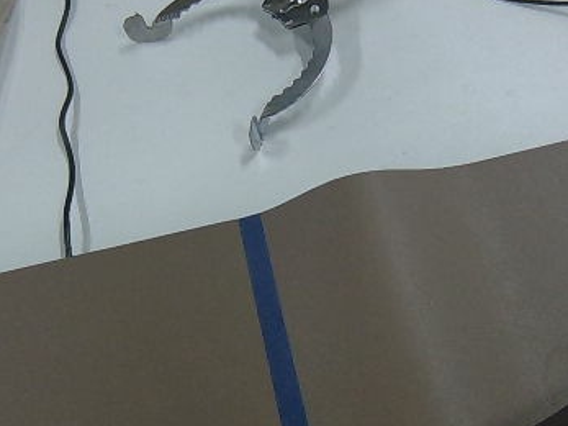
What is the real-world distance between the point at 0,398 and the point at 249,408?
10.1cm

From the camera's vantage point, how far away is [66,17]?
60.5 cm

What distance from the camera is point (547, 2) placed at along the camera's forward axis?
1.795ft

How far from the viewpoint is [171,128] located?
20.53 inches

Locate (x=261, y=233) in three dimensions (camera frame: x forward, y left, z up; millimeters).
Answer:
(332, 10, -9)

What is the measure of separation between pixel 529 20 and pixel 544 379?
0.335 meters

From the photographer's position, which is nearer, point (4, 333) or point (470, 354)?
point (470, 354)

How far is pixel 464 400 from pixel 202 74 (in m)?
0.342

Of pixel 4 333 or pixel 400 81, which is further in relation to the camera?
pixel 400 81

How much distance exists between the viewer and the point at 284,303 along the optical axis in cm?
31.0

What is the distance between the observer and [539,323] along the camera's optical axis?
0.955 feet

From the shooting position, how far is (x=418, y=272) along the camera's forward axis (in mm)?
311

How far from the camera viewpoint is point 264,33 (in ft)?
1.857

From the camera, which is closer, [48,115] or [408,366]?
[408,366]

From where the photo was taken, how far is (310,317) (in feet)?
1.002

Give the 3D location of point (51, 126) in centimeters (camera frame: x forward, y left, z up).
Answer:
(53.7, 15.9, 5.8)

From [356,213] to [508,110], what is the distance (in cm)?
20.9

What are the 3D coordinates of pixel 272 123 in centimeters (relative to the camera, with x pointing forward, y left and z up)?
(51.3, 0.7, 5.9)

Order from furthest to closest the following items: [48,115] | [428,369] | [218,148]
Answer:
[48,115], [218,148], [428,369]

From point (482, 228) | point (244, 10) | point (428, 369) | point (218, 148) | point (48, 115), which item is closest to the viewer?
point (428, 369)

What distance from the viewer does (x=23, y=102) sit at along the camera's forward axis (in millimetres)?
555
